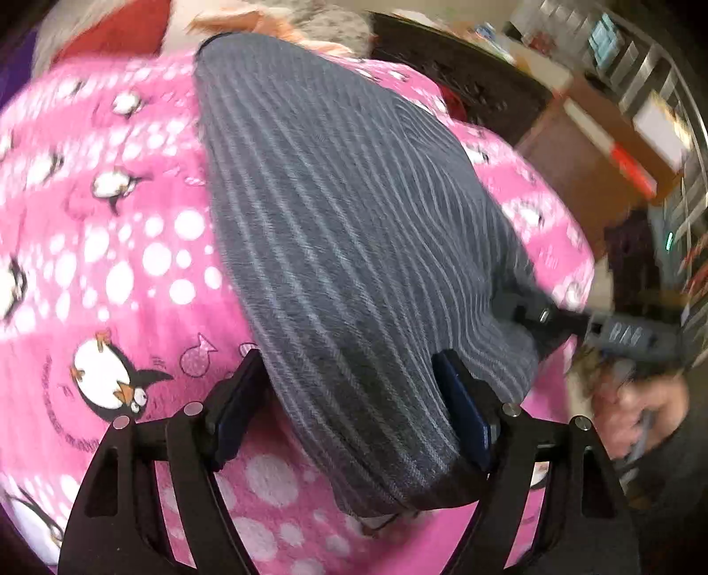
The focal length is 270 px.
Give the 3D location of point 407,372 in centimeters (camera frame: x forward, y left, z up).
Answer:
(8.8, -1.9, -2.8)

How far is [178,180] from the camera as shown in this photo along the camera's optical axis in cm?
15.2

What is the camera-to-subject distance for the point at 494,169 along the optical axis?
369mm

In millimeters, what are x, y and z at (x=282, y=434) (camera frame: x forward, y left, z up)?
(101, 29, -61)

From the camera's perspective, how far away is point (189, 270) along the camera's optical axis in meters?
0.124

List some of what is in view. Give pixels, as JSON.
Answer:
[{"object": "pink penguin-print blanket", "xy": [111, 221]}]

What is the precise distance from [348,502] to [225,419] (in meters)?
0.056

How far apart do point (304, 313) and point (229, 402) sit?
39mm

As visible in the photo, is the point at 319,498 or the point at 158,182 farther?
the point at 158,182

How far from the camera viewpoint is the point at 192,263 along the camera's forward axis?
4.99 inches

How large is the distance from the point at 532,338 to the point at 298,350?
0.156m

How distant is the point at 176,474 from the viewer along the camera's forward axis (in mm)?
45

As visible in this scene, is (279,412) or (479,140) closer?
(279,412)

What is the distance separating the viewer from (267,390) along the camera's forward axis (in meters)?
0.105

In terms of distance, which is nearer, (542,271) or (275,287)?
(275,287)

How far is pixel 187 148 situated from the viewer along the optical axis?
0.172 metres

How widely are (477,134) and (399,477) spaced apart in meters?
0.565

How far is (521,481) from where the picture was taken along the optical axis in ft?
0.141
